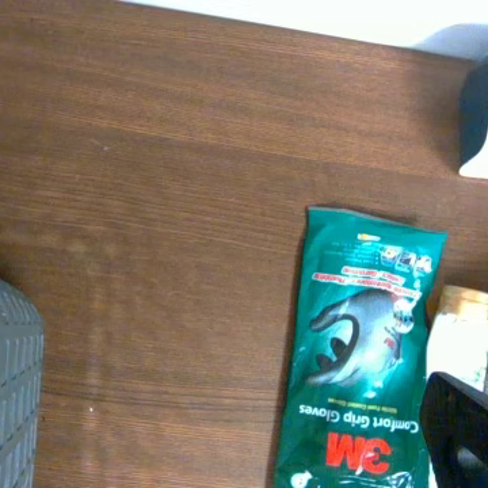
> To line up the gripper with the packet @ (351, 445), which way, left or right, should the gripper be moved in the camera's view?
right
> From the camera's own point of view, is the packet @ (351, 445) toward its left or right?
right
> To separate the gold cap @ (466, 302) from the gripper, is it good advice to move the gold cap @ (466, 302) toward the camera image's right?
yes
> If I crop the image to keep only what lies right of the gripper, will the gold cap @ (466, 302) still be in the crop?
yes
